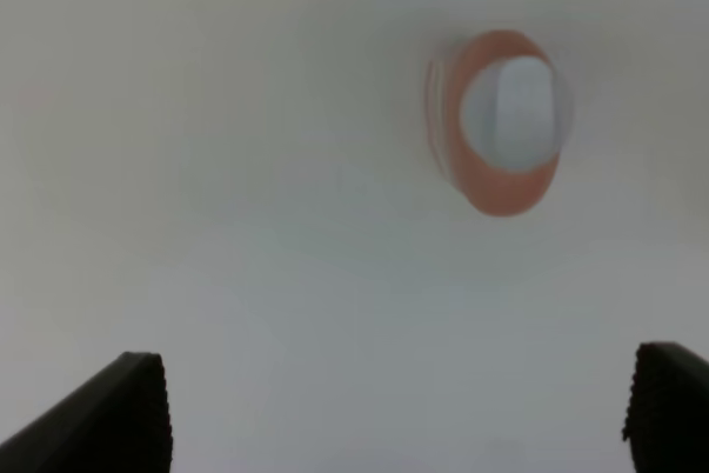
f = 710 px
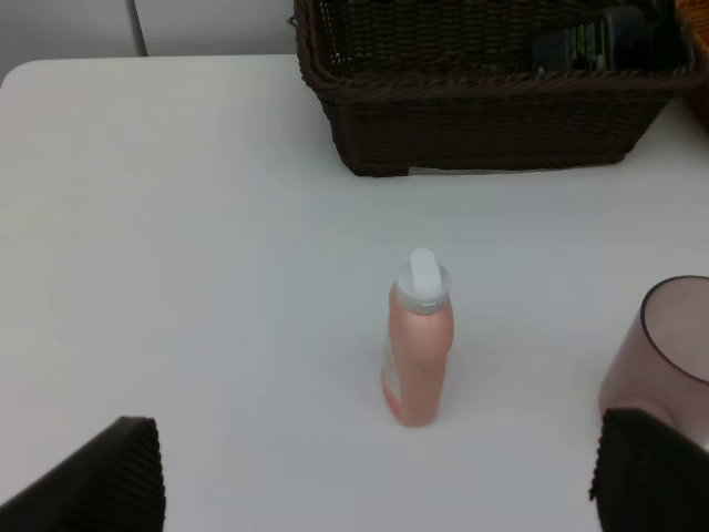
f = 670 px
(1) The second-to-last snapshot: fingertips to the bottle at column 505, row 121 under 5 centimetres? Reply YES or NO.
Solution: NO
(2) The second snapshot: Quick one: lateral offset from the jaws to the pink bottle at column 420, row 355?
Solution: right 2.9 centimetres
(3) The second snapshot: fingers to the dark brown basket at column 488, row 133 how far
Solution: around 40.6 centimetres
